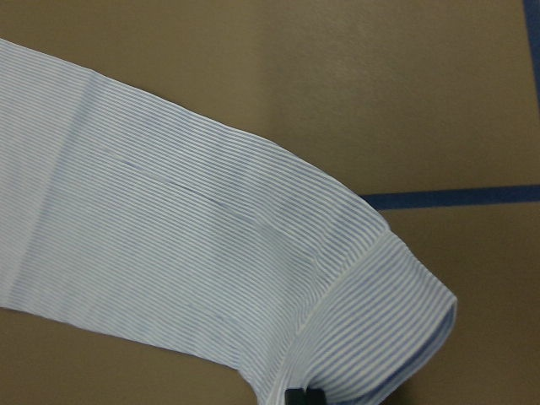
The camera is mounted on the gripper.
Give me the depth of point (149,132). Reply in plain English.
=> 10.8 in or so.
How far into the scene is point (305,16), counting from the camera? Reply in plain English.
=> Roughly 10.4 in.
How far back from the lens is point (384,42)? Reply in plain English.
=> Close to 10.0 in.
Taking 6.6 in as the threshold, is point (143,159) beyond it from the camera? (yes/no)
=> Yes
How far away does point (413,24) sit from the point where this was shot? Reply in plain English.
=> Point (413,24) sits about 9.9 in away.
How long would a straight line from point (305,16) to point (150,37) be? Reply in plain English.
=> About 4.5 in.
